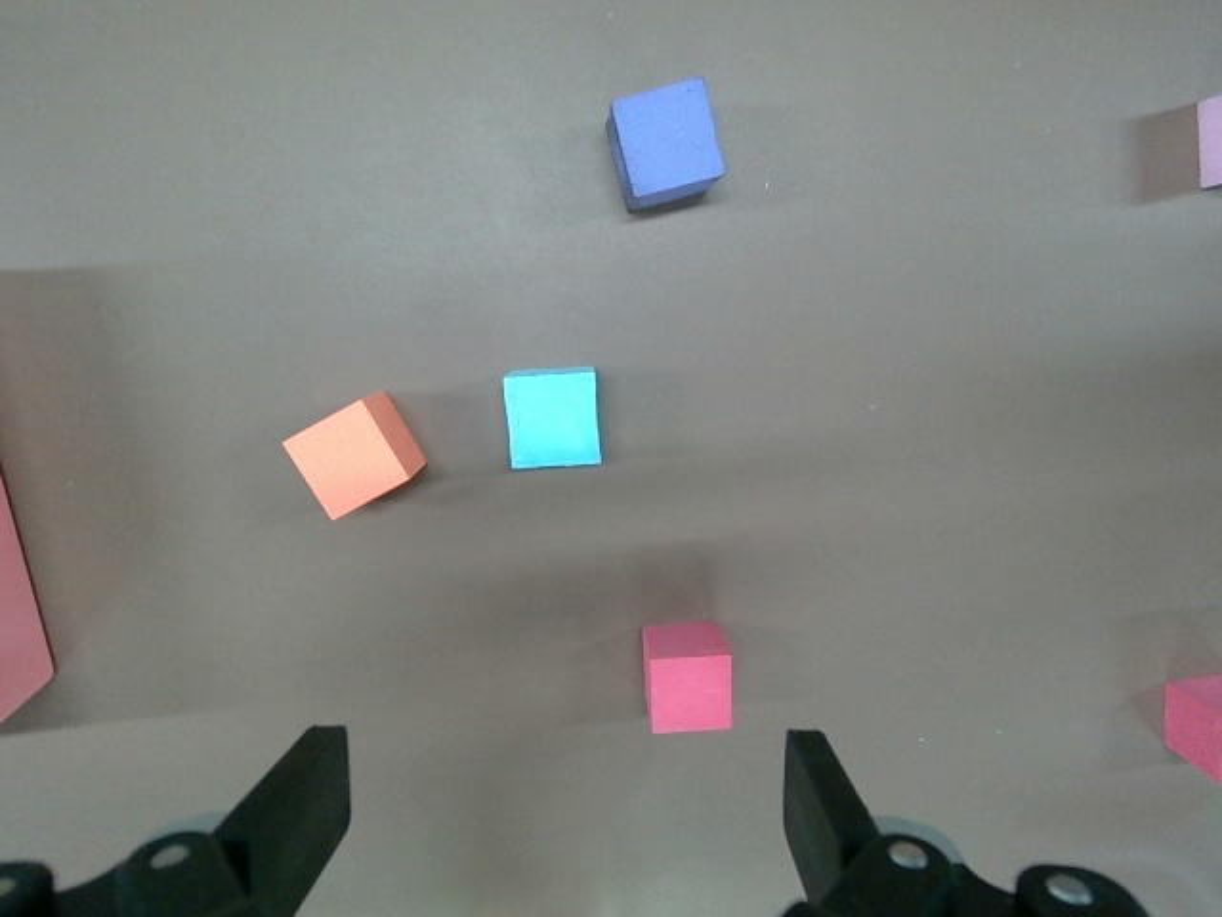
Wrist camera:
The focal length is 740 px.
Of the two ends of the x-interval covering the resting block at pixel 358,453 and the light-blue block at pixel 548,402, which, left or right, is set by the resting block at pixel 358,453?
A) right
B) left
=> B
Would pulling the resting block at pixel 358,453 toward the light-blue block at pixel 548,402 mean dragging it to the right in the image?
A) no
B) yes
=> B
